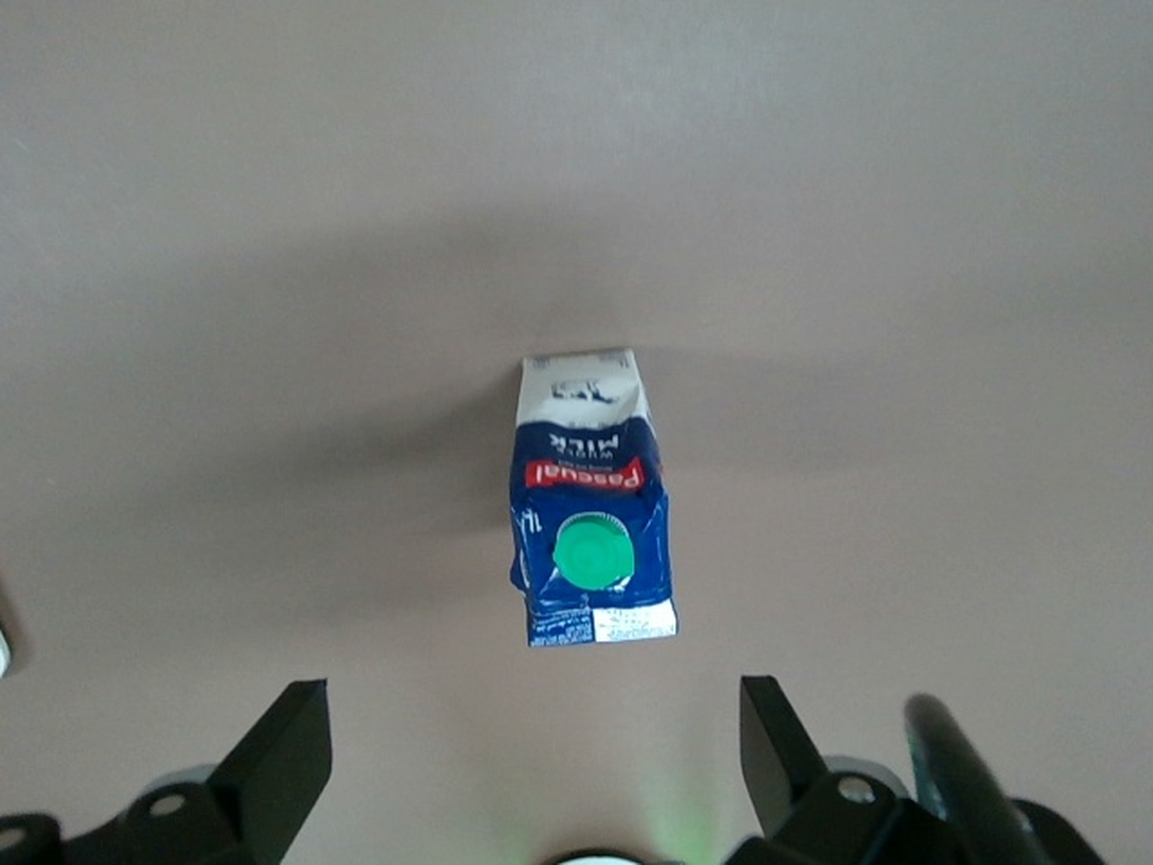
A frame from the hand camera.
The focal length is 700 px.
Question: Planning a pinch grasp on the green cap: how wide is it (cm)? Number only.
Answer: 3.3

Question: How far does the green cap lie from the point of view of this shot (cm)? Number only.
Answer: 29.4

